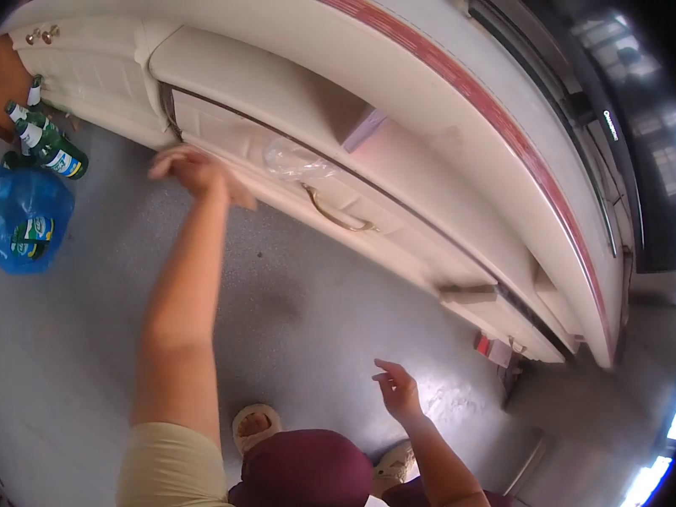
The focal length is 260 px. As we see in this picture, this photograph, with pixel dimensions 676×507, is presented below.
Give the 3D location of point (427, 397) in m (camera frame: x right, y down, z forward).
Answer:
(0.271, 0.417, 0.649)

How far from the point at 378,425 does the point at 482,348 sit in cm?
40.7

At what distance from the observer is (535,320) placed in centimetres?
41.4

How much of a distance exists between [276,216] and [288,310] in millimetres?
195

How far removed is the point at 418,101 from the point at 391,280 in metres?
0.510

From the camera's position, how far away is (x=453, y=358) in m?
0.686

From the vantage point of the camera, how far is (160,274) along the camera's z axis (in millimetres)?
243

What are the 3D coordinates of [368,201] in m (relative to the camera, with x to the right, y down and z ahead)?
(0.039, -0.067, 0.330)

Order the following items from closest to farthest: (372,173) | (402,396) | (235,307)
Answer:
(372,173)
(402,396)
(235,307)

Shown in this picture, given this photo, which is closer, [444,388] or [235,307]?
[235,307]

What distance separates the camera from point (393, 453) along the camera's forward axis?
2.121 feet

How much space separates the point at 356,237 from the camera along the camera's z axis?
445 mm

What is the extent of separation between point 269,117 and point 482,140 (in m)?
0.195

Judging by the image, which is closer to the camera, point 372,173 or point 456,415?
point 372,173

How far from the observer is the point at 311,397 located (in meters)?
0.527

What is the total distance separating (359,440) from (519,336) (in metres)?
0.492

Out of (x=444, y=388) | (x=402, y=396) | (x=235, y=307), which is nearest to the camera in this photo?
(x=402, y=396)

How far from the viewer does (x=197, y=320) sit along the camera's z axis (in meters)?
0.244

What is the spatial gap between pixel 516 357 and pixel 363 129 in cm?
105.9

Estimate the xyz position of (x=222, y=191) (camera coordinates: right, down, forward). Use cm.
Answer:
(-16.4, -9.1, 34.1)

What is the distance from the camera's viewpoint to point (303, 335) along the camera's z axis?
0.531 meters

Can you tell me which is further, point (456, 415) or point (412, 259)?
point (456, 415)

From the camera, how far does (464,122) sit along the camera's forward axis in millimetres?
124
